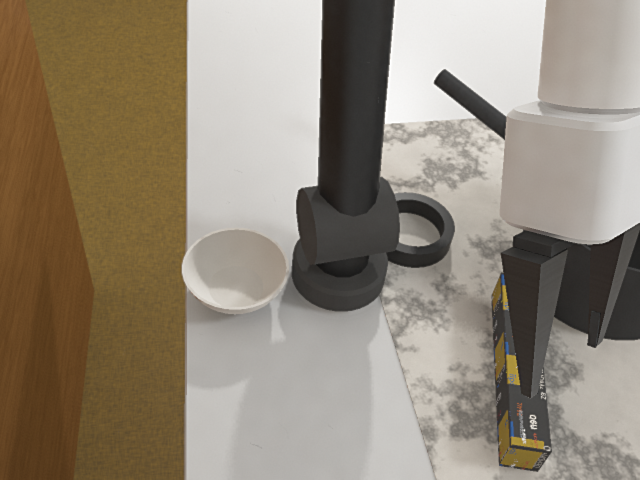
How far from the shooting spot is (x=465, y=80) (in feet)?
3.617

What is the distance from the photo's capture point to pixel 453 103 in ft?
3.481

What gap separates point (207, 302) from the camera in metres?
0.738

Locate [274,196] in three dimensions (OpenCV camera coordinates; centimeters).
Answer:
(-5.6, -5.4, 90.2)

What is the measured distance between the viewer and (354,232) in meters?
0.718

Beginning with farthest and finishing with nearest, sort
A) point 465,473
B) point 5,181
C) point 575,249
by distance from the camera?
point 5,181
point 575,249
point 465,473

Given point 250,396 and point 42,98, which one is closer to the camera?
point 250,396

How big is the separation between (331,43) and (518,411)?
37.4 centimetres

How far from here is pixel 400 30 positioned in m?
1.181

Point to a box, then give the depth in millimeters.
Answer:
(512, 407), 678 millimeters

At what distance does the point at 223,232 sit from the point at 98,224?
1229 mm

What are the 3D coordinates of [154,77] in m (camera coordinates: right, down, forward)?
(-0.542, -0.532, 2.384)

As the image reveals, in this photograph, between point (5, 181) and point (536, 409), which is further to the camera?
point (5, 181)

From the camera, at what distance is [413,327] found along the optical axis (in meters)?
0.784

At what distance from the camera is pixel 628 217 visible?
332mm

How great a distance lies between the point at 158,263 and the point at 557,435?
1.327m

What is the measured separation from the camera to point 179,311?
1.769 meters

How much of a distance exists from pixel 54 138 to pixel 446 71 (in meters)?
0.852
